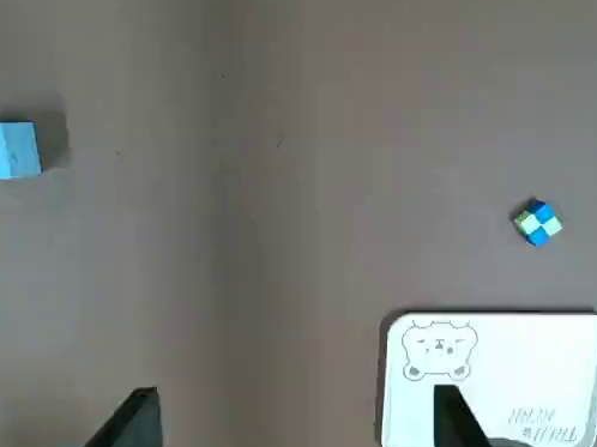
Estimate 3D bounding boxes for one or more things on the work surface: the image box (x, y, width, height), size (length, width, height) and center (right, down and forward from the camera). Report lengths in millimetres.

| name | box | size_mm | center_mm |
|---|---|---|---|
| small checkered cube | [514, 200, 48, 47] | [47, 46, 17] | [297, -1, 560] |

